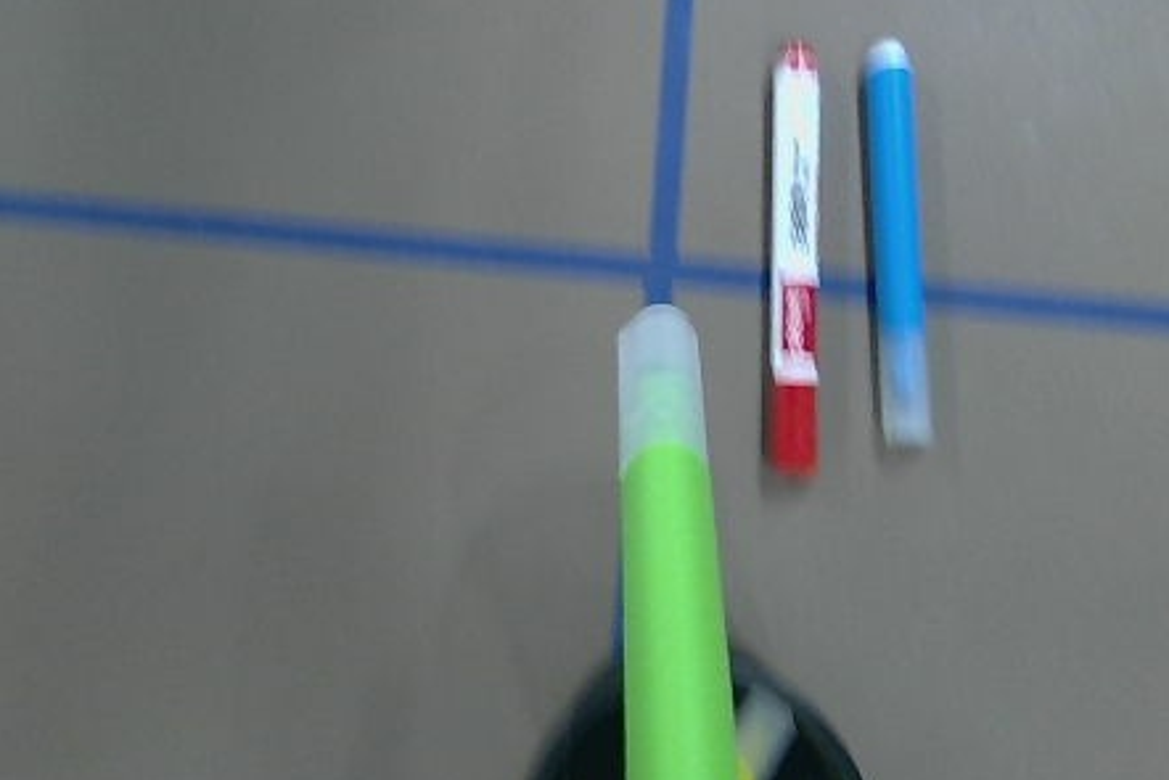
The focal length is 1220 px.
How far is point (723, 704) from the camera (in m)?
0.18
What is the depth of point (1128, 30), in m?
0.43
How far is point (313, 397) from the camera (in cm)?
42.9
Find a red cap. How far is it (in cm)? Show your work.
Location: (789, 400)
Opposite edges: (792, 384), (792, 474)
Size in pixels = 474 - 384 = 90 px
Real size ≈ 3.0 cm
Depth = focal length * real size / size in pixels = 1220 * 3.0 / 90 = 40.7 cm
